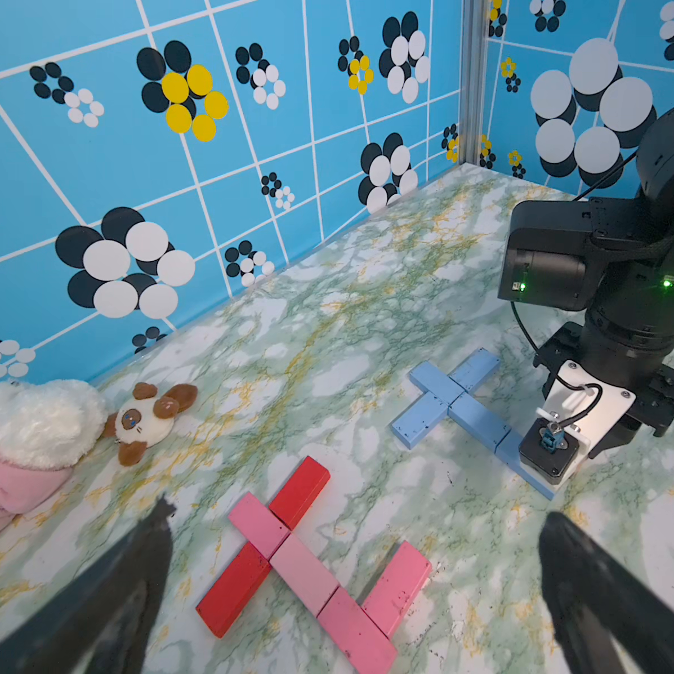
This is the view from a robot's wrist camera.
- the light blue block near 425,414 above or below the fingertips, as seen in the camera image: above
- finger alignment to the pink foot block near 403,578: 46 millimetres to the right and 237 millimetres down
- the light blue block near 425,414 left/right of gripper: right
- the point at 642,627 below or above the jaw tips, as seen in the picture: below
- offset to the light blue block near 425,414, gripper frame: 87 millimetres to the right, 191 millimetres down and 268 millimetres forward
